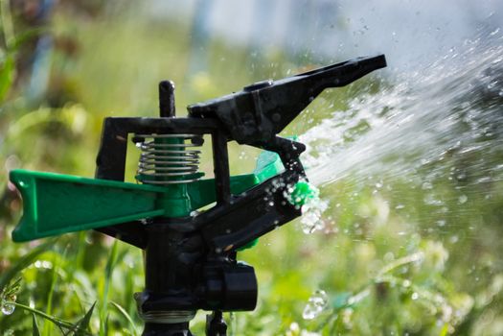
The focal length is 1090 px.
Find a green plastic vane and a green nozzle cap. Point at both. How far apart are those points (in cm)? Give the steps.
Green plastic vane: at (113, 200), depth ≈ 37.2 cm
Green nozzle cap: at (303, 193), depth ≈ 39.6 cm
Offset in the image plane ≈ 6.6 cm
Depth offset = 39.6 − 37.2 = 2.4 cm
Straight-line distance = √(offset in the image plane² + depth offset²) = √(6.6² + 2.4²) = 7.0 cm
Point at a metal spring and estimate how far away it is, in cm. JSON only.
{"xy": [168, 158], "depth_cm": 38.2}
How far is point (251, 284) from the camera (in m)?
0.382
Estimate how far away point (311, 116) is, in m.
0.497
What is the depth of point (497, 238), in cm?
53.5
